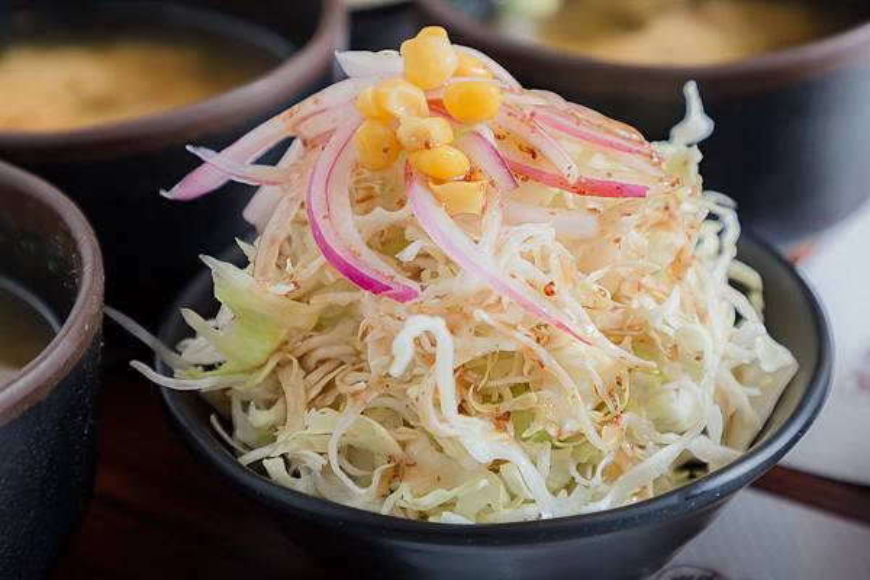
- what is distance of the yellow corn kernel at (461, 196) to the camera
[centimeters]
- About 36.1 centimeters from the camera.
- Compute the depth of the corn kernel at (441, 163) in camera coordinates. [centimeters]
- It's 35.8 centimeters away.
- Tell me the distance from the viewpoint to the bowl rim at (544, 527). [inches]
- Roughly 13.7 inches.
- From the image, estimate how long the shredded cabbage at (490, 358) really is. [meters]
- Roughly 0.109 meters.
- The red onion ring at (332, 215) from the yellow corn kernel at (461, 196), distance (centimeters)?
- They're about 2.4 centimeters apart.
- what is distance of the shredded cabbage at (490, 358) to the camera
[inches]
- I'd estimate 14.4 inches.
